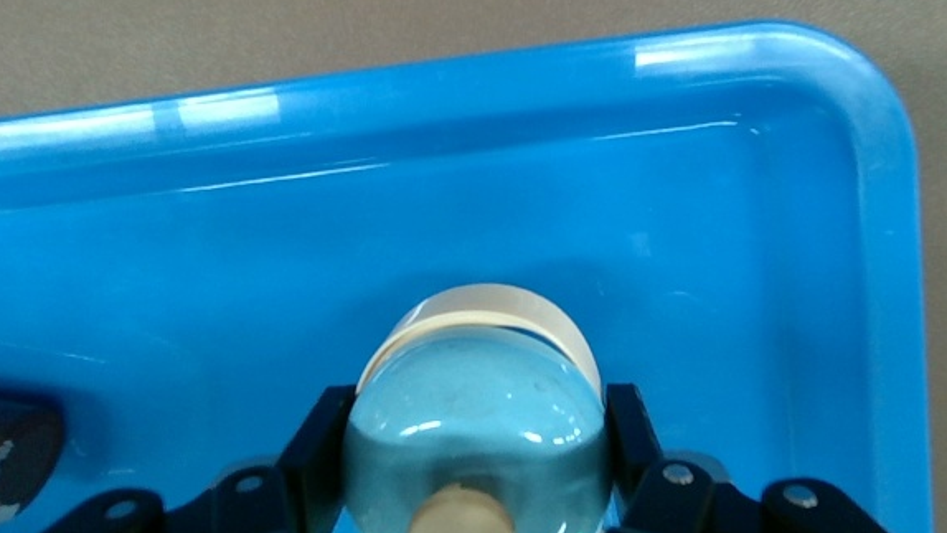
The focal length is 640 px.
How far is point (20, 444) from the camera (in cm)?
17.2
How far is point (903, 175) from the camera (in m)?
0.147
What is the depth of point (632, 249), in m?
0.180
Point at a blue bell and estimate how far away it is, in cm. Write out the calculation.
Position in the image: (477, 424)
Edge pixels: (347, 428), (606, 428)
Apparent span = 606 - 347 = 259 px
True span ≈ 5.3 cm
Distance from the camera = focal length × true span / apparent span = 640 × 5.3 / 259 = 13.1 cm
